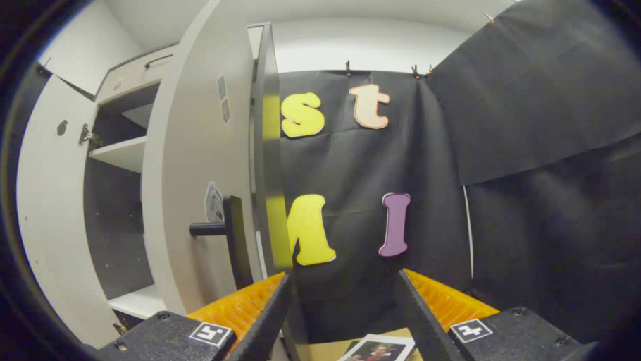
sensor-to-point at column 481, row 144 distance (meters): 0.700
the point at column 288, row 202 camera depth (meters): 0.826
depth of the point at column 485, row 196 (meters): 0.707
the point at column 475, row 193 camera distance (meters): 0.761
